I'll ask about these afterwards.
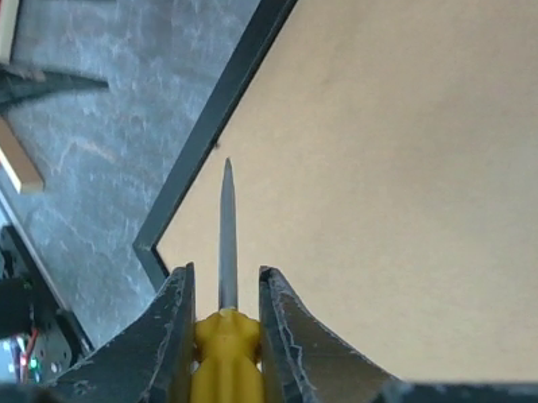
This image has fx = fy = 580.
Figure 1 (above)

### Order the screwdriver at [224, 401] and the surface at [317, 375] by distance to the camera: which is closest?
the surface at [317, 375]

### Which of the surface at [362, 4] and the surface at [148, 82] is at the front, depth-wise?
the surface at [362, 4]

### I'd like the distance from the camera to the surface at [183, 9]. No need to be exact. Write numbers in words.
three hundred eighty-seven millimetres

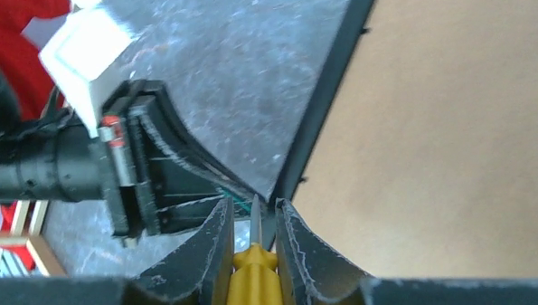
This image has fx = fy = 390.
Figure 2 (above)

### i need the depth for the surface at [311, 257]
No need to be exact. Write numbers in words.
eighty-eight millimetres

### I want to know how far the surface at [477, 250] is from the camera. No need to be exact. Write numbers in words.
two hundred fifteen millimetres

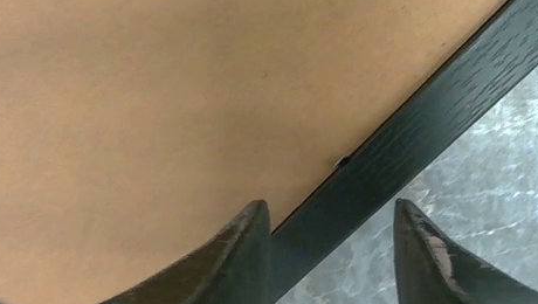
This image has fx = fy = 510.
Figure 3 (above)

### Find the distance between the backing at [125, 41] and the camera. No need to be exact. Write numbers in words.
one hundred sixty-six millimetres

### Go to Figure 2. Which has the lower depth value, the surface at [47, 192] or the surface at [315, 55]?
the surface at [47, 192]

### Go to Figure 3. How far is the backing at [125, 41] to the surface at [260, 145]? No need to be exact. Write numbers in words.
fifty-four millimetres

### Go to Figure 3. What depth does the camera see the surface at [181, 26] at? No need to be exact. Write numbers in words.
one hundred sixty-one millimetres

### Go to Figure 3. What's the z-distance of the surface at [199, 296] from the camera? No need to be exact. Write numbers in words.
eighty-two millimetres

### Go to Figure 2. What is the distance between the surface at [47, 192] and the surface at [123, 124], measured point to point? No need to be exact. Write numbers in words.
eighty-one millimetres

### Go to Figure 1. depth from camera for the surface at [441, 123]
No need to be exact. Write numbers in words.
two hundred thirty-eight millimetres

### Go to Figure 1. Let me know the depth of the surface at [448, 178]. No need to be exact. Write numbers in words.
two hundred thirty-seven millimetres

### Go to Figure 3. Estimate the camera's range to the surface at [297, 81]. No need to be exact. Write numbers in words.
one hundred sixty-one millimetres

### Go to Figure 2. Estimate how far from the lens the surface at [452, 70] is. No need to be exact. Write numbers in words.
two hundred thirty-six millimetres

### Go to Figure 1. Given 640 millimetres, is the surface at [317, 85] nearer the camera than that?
yes

